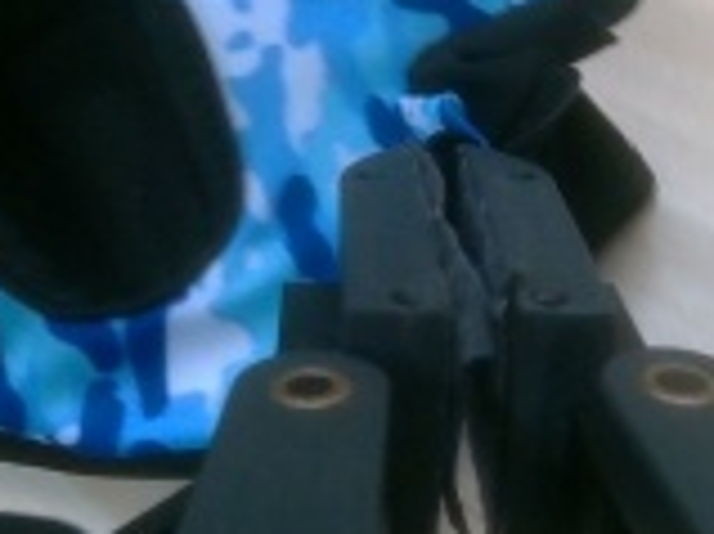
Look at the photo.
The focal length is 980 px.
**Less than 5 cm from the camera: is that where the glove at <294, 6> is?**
No.

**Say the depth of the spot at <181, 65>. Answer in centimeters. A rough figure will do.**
Somewhere near 12 cm.

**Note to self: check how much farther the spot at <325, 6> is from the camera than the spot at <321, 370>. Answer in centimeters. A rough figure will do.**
It's 5 cm deeper.

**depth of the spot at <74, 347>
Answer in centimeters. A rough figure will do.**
Roughly 13 cm from the viewpoint.

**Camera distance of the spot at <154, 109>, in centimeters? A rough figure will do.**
The camera is 12 cm from the spot at <154, 109>.

